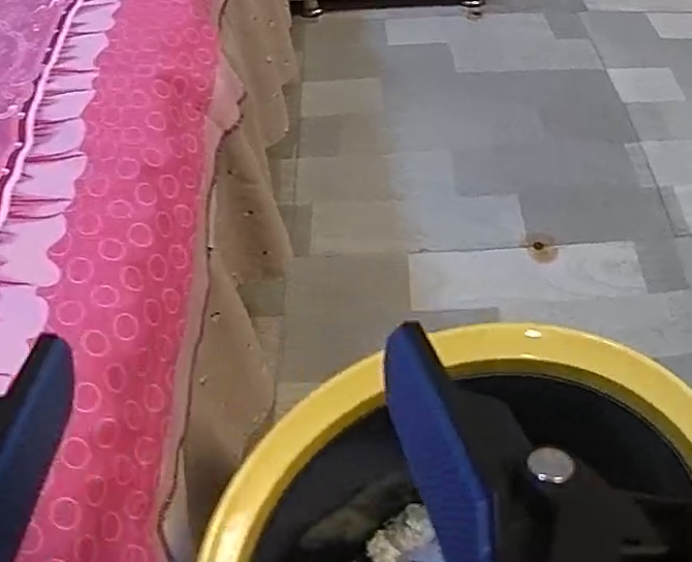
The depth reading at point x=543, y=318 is 84.5 centimeters.
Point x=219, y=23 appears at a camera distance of 51.2 centimeters.
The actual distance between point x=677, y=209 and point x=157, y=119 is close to 85.1 centimeters.
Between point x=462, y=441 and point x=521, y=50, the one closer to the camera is point x=462, y=441.
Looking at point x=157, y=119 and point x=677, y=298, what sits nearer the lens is point x=157, y=119.
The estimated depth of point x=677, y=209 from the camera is 92.5 centimeters.
